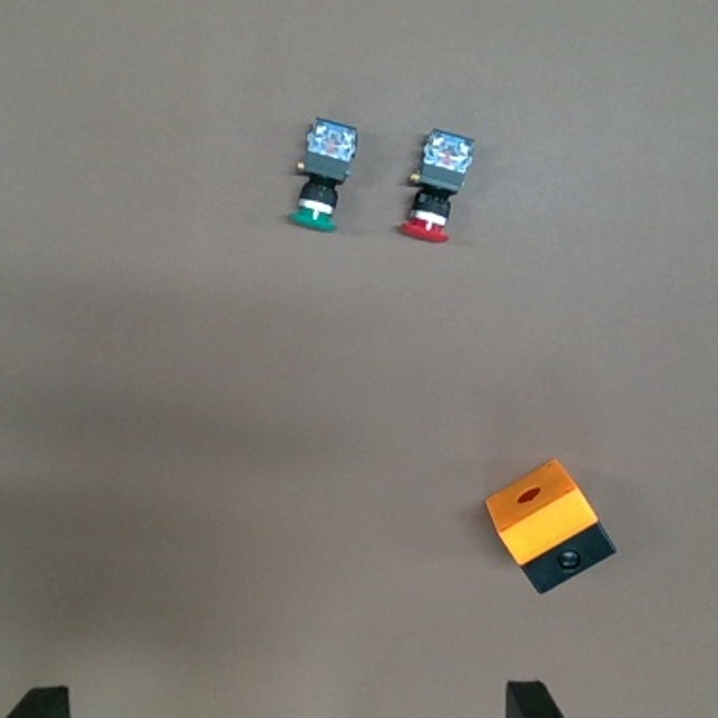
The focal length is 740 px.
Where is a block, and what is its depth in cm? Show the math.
Pixel: (549, 527)
Edge pixels: (521, 480), (576, 572)
Size in pixels = √((576 − 521)² + (572 − 480)²) = 107 px
Real size ≈ 8.8 cm
Distance = focal length × real size ÷ size in pixels = 740 × 8.8 ÷ 107 = 60.9 cm
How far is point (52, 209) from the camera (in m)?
0.601
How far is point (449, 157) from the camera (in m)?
0.555
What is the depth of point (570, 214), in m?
0.587
